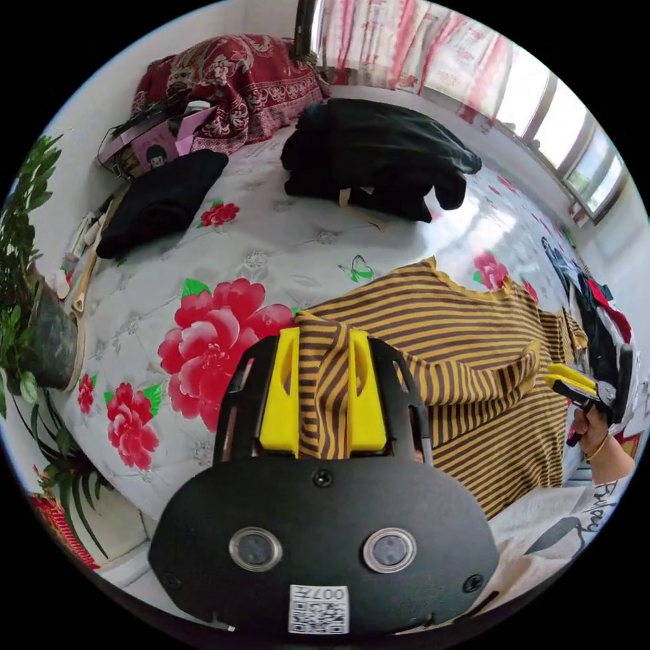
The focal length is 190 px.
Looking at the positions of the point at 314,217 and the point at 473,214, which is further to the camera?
the point at 473,214

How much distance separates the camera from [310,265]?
32.3cm

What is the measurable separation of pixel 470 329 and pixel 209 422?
46.5 centimetres

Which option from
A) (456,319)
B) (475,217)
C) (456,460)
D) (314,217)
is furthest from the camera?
(475,217)

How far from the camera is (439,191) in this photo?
0.310m

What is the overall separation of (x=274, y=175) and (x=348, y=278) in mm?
415

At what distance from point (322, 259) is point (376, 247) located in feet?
0.381

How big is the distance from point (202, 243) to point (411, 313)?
43.4 centimetres

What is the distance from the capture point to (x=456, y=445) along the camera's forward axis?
233 millimetres

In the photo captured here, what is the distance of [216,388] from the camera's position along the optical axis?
24.3 cm

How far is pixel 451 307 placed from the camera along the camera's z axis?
31.3 cm

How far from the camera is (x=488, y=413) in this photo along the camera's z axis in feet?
0.804

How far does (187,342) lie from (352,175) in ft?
1.296

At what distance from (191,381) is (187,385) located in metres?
0.010

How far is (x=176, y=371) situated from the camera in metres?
0.242

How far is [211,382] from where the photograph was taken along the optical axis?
0.801 feet

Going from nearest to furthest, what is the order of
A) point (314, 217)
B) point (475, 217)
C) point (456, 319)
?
1. point (456, 319)
2. point (314, 217)
3. point (475, 217)

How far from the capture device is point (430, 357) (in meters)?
0.271

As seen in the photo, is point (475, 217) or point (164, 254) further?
point (475, 217)

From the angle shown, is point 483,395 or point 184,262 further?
point 184,262

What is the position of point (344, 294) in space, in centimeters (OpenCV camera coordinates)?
(2.7, -5.7, 30.0)

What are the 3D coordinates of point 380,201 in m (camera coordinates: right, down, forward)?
(0.121, -0.294, 0.367)

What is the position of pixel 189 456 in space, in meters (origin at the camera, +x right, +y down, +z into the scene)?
(-0.210, 0.191, 0.202)
